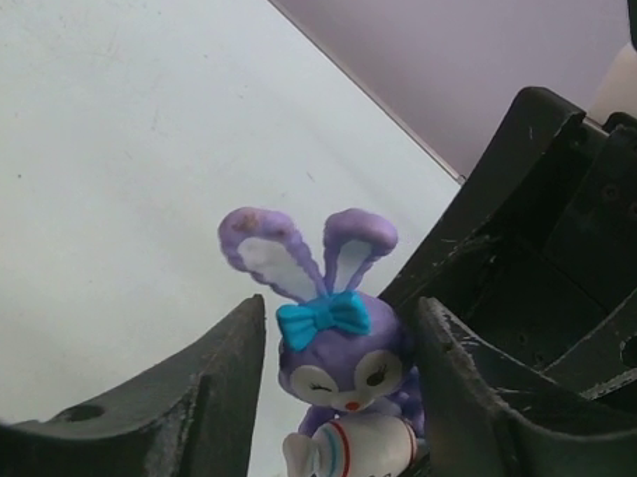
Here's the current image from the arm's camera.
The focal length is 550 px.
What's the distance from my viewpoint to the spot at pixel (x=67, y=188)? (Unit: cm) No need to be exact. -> I'd estimate 44 cm.
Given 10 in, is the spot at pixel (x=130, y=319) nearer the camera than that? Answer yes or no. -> No.
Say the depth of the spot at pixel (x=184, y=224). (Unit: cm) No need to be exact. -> About 47 cm from the camera.
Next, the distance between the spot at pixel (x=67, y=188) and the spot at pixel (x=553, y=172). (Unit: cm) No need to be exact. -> Straight line: 38 cm.
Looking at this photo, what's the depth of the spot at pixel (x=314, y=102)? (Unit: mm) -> Depth: 619 mm.
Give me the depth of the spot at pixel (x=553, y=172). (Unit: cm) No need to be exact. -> 17 cm from the camera.
